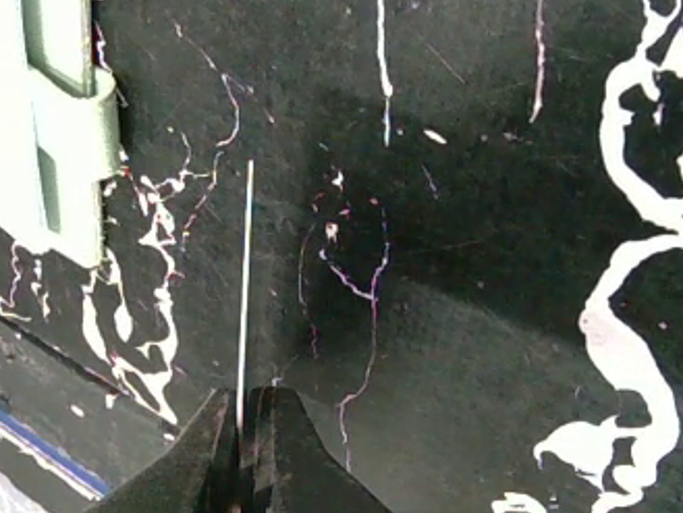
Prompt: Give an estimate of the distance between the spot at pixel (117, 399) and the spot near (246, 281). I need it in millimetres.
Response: 103 millimeters.

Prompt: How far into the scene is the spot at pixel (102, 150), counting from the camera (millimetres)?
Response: 193 millimeters.

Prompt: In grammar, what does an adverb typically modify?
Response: An adverb typically modifies a verb, an adjective or another adverb.

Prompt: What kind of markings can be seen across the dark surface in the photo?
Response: The dark surface has irregular white patches and thin, branching, crack-like lines.

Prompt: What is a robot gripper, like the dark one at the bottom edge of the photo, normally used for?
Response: Grasping and holding objects

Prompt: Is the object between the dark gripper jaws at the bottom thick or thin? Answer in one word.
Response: Thin

